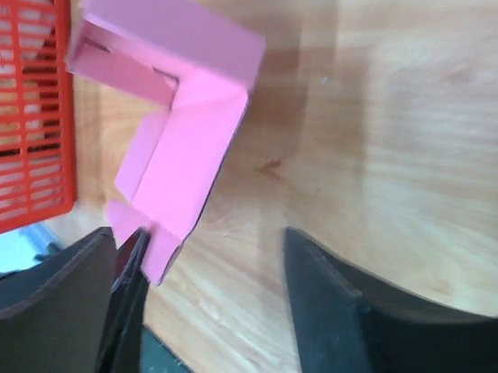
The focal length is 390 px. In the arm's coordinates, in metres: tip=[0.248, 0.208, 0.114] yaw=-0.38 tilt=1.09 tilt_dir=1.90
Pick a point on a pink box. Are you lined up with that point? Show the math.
Pink box: at (161, 49)
Spot straight below the gripper: (329, 207)
Gap right in the picture ≈ -0.033 m
Gap up in the picture ≈ 0.076 m
Picture right, in the arm's axes = (cos(yaw), sin(yaw)) = (cos(-0.38), sin(-0.38)) = (0.929, -0.371)
Picture up, in the arm's axes = (-sin(yaw), cos(yaw)) = (0.371, 0.929)
Move = gap right · picture right + gap up · picture up = -0.033 · (0.929, -0.371) + 0.076 · (0.371, 0.929) = (-0.002, 0.083) m
New position = tip + move = (0.248, 0.208) + (-0.002, 0.083) = (0.246, 0.291) m
Length of the move = √((-0.002)² + 0.083²) = 0.083 m
Lined up (within 0.02 m)? 0.083 ≥ 0.02, so no
